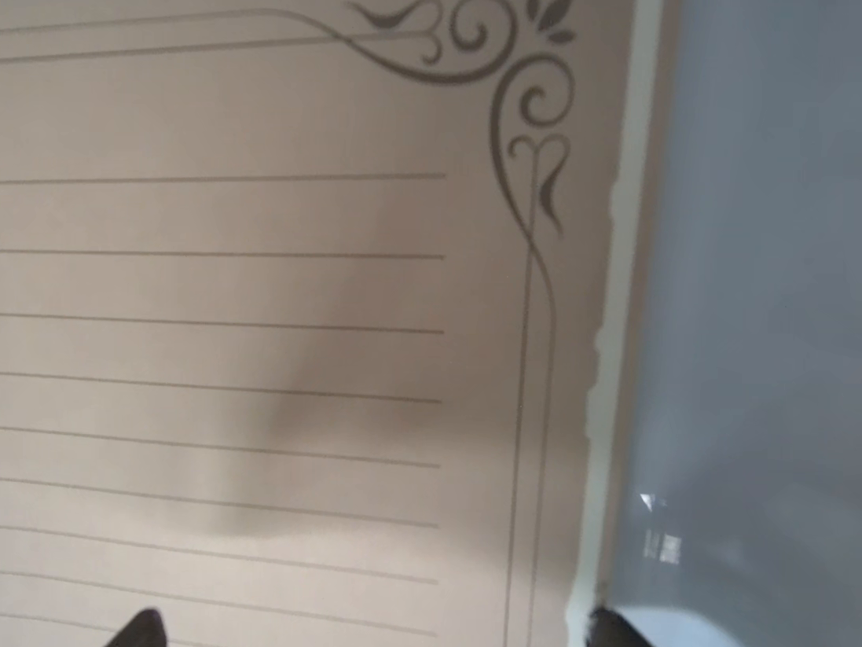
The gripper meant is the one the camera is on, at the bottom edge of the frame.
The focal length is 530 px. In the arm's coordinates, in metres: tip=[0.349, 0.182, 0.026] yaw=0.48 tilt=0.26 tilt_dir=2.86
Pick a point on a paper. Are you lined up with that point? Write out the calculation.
Paper: pixel (157, 246)
Spot straight below the gripper: (388, 586)
Offset right in the picture ≈ -0.042 m
Offset up in the picture ≈ 0.062 m
Picture right, in the arm's axes = (cos(yaw), sin(yaw)) = (cos(0.48), sin(0.48)) = (0.887, 0.462)
Picture up, in the arm's axes = (-sin(yaw), cos(yaw)) = (-0.462, 0.887)
Move = offset right × picture right + offset up × picture up = -0.042 × (0.887, 0.462) + 0.062 × (-0.462, 0.887) = (-0.066, 0.036) m
Target = tip + move = (0.349, 0.182) + (-0.066, 0.036) = (0.283, 0.218) m
Distance to move = √((-0.066)² + 0.036²) = 0.075 m
Lined up (within 0.02 m)? 0.075 ≥ 0.02, so no
